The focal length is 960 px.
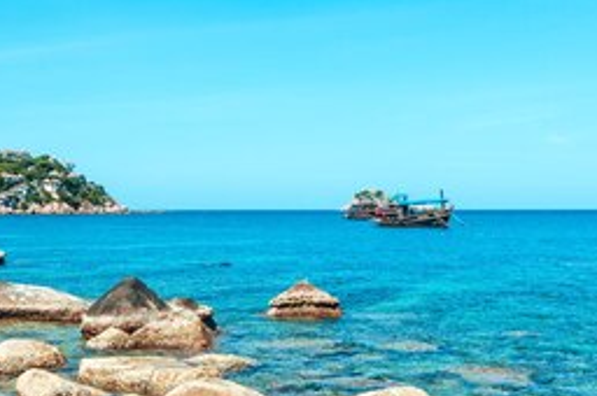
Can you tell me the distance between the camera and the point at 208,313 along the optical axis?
35.2 metres

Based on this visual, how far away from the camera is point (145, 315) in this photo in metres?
31.1

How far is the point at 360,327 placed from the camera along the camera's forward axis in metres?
36.9

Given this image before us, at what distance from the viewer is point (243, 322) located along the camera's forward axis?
37.7 metres

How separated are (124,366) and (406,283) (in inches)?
1491

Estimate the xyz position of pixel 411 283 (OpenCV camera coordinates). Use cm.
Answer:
(681, 527, 5935)

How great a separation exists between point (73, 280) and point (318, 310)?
24.6 m

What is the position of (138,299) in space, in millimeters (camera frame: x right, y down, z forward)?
(-5389, 3422, 31813)

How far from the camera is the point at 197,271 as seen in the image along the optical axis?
2731 inches

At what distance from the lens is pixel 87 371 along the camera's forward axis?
23091mm

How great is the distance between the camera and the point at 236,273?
6744cm

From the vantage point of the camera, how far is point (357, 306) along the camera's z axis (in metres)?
44.7

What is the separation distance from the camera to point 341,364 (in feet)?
91.7

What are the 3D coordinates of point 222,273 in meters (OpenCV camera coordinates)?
(-5.37, 5.37, 67.26)

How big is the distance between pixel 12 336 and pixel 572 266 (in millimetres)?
56351
